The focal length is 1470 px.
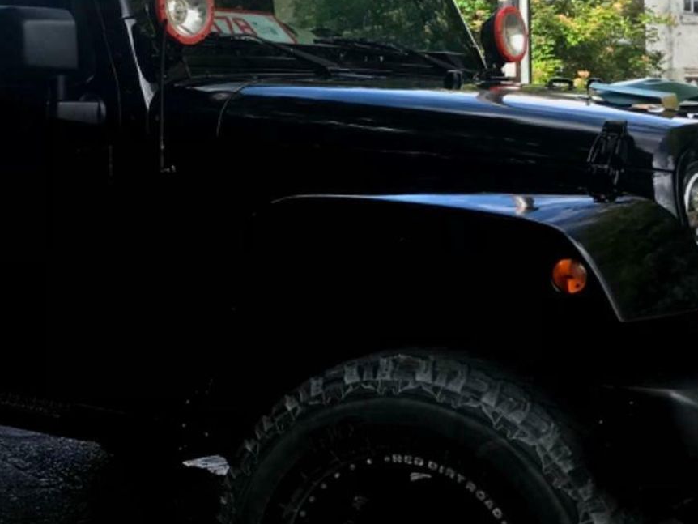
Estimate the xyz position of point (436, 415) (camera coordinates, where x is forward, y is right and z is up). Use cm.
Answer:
(300, 17, -31)

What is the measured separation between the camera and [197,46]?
3743mm

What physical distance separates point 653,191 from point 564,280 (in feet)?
1.19

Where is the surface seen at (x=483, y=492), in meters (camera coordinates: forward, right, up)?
(2.99, 0.27, -0.46)

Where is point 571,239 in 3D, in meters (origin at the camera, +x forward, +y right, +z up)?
(2.86, 0.42, 0.04)

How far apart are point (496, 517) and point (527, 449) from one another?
17 centimetres

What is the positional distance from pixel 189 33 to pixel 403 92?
0.54 m

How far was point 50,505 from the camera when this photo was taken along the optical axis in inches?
213

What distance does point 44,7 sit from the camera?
3711 millimetres

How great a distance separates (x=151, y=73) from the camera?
11.9ft

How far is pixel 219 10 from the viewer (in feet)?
12.9

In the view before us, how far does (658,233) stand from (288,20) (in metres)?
1.49

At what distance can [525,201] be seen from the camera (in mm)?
3047

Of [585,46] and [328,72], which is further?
[585,46]

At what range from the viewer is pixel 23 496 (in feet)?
18.2

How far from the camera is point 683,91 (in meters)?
3.73

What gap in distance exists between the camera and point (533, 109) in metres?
3.33

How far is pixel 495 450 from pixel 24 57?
4.75 feet

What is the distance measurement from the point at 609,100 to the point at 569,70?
16.6 meters
